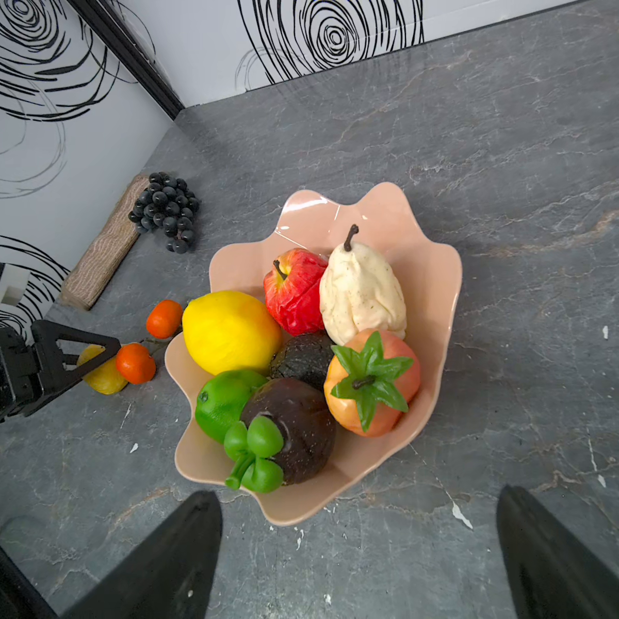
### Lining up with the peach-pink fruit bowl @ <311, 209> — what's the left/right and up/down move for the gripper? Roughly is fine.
Slide 4cm to the left and 2cm up.

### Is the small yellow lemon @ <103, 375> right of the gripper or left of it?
Left.

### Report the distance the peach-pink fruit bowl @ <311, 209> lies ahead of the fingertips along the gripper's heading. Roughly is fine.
About 27cm.

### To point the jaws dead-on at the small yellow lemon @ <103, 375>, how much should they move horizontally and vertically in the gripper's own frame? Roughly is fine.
It's 28cm to the left and 15cm down in the gripper's frame.

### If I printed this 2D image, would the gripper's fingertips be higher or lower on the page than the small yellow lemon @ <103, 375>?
The gripper's fingertips are lower in the 2D image.

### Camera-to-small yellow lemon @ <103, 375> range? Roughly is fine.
Maybe 38cm.

